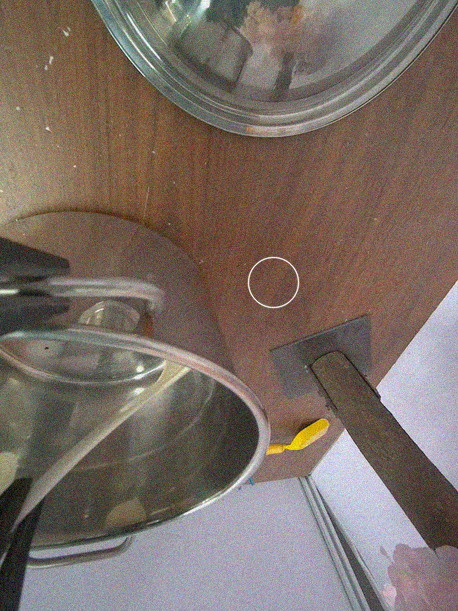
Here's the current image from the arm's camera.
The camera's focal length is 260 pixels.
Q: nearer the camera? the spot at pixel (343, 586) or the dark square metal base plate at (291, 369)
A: The dark square metal base plate at (291, 369) is closer.
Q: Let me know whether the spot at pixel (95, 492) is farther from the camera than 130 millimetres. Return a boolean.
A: True
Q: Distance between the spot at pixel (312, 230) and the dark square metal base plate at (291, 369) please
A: About 241 millimetres, straight-line.
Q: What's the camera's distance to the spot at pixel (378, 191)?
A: It's 278 millimetres away.
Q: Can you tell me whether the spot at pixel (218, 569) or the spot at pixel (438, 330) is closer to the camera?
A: Pretty sure it's the spot at pixel (438, 330).
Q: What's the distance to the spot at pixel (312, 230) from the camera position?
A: It's roughly 290 millimetres from the lens.
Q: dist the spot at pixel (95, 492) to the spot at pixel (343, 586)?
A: approx 733 millimetres
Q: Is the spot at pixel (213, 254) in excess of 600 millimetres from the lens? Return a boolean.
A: False
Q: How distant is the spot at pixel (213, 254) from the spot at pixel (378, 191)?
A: It's about 183 millimetres.
